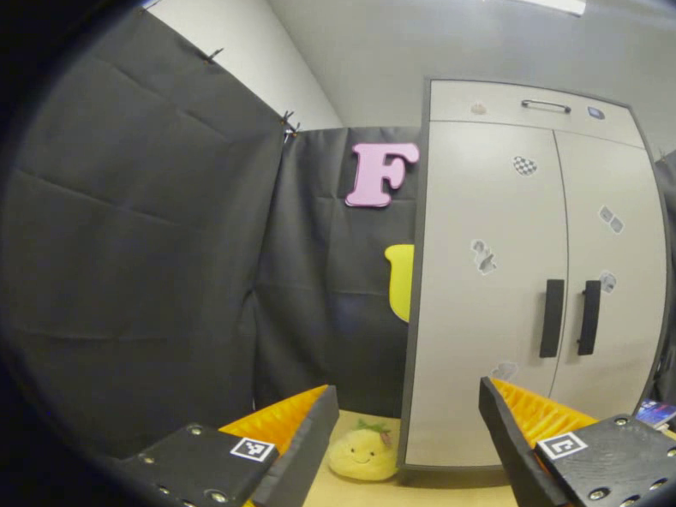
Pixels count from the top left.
> How far into the scene is the spot at x=199, y=240, counting from the camera?
around 0.856 meters
> Estimate depth: the spot at x=206, y=247.
around 0.883 meters
> Estimate the real-world distance between the spot at x=473, y=372 and the spot at x=206, y=247.
around 0.886 meters
> Say how much deeper the spot at x=248, y=194 sits than the spot at x=355, y=447.
around 0.561 meters
> What's the z-distance of the spot at x=496, y=90 from the camera?
around 0.423 meters
